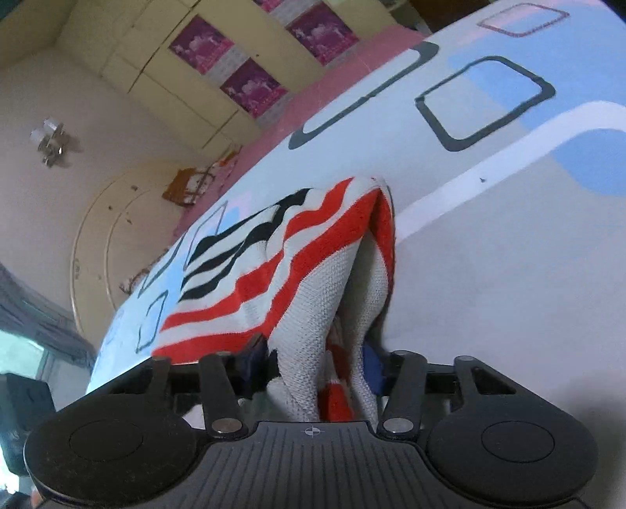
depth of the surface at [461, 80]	19.0 cm.
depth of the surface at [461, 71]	19.5 cm.
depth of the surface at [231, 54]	177.0 cm.
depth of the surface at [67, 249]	118.0 cm.
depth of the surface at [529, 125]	12.3 cm.
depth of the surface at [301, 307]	11.4 cm.
